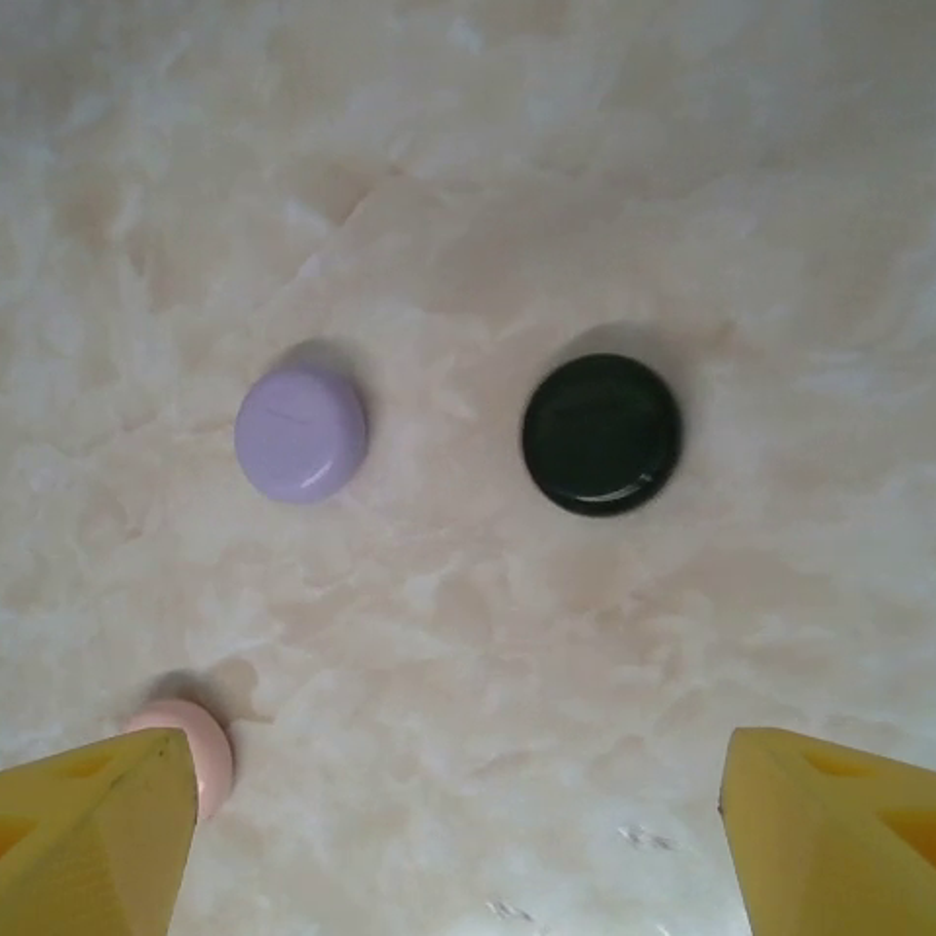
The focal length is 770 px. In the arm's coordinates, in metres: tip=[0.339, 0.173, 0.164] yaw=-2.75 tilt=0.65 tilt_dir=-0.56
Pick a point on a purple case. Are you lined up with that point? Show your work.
Purple case: pixel (301, 433)
Going straight down, the gripper lands at: (658, 623)
Gap right in the image ≈ -0.114 m
Gap up in the image ≈ 0.061 m
Image right, in the arm's axes = (cos(yaw), sin(yaw)) = (cos(-2.75), sin(-2.75)) = (-0.924, -0.382)
Image up, in the arm's axes = (-sin(yaw), cos(yaw)) = (0.382, -0.924)
Move = gap right · image right + gap up · image up = -0.114 · (-0.924, -0.382) + 0.061 · (0.382, -0.924) = (0.129, -0.013) m
Target = tip + move = (0.339, 0.173) + (0.129, -0.013) = (0.468, 0.160) m
Length of the move = √(0.129² + (-0.013)²) = 0.130 m
Lined up (within 0.02 m)? 0.130 ≥ 0.02, so no
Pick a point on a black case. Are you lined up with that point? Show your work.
Black case: pixel (603, 433)
Going straight down, the gripper lands at: (658, 623)
Gap right in the image ≈ -0.012 m
Gap up in the image ≈ 0.057 m
Image right, in the arm's axes = (cos(yaw), sin(yaw)) = (cos(-2.75), sin(-2.75)) = (-0.924, -0.382)
Image up, in the arm's axes = (-sin(yaw), cos(yaw)) = (0.382, -0.924)
Move = gap right · image right + gap up · image up = -0.012 · (-0.924, -0.382) + 0.057 · (0.382, -0.924) = (0.033, -0.048) m
Target = tip + move = (0.339, 0.173) + (0.033, -0.048) = (0.372, 0.125) m
Length of the move = √(0.033² + (-0.048)²) = 0.058 m
Lined up (within 0.02 m)? 0.058 ≥ 0.02, so no
